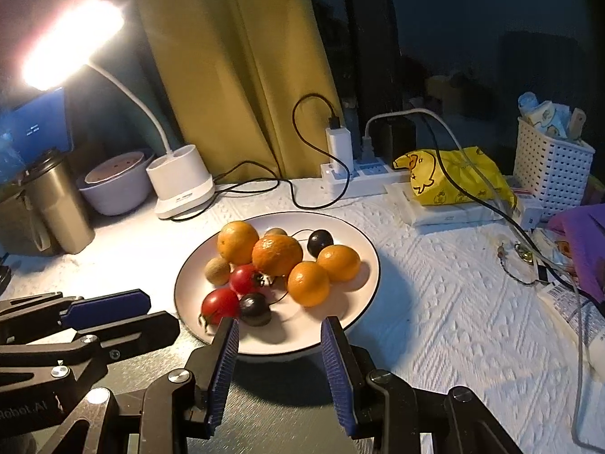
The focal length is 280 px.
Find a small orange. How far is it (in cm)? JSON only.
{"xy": [276, 254], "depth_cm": 23.0}
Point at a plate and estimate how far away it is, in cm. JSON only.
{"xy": [291, 333], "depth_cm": 20.6}
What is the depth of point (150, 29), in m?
0.278
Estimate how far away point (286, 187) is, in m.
0.418
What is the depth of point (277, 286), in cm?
24.7
